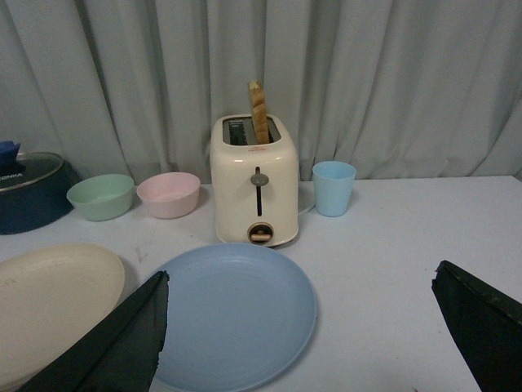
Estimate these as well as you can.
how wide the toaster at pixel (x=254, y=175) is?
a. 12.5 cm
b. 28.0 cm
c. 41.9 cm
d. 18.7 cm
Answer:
a
